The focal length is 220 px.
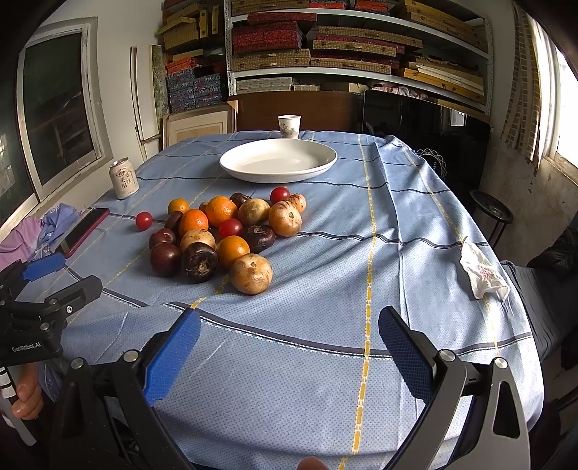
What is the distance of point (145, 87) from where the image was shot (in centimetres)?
108.7

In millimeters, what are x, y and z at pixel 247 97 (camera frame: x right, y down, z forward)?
(-299, -1036, 1275)

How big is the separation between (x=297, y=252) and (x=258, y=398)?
17.1cm

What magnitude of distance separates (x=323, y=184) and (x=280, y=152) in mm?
202

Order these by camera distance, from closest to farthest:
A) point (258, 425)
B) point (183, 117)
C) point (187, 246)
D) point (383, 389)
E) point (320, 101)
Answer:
point (258, 425)
point (383, 389)
point (187, 246)
point (320, 101)
point (183, 117)

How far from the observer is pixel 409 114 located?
3.485 ft

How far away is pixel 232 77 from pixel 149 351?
1.705 meters

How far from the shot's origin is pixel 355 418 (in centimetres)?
12.1

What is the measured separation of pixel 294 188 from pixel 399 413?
1.218ft

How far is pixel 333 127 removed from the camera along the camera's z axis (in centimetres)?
130.1

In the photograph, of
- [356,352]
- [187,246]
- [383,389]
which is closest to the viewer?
[383,389]

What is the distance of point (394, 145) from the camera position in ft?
2.001

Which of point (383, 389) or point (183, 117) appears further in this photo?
point (183, 117)

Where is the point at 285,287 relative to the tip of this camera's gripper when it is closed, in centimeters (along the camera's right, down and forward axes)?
(-0.6, 0.3, 8.4)

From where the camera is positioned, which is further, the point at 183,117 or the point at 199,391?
the point at 183,117

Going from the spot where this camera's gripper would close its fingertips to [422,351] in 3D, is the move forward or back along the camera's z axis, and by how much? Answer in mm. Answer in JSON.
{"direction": "back", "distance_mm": 63}

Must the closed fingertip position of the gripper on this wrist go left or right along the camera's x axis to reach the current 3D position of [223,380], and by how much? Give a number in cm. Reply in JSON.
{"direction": "left", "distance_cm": 5.1}

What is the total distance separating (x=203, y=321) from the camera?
0.179 metres

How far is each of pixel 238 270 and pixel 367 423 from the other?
6.86 inches

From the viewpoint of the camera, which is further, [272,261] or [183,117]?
[183,117]

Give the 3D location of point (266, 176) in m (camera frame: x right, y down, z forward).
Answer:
(-0.041, -0.120, 0.371)

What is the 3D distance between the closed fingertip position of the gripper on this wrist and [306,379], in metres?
0.068

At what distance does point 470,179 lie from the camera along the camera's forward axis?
1149 millimetres

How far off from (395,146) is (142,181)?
75.5cm

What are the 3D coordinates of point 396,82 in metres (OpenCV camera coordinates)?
(0.698, -1.081, 1.041)

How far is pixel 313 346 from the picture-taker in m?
0.171

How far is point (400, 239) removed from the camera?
28.1 cm
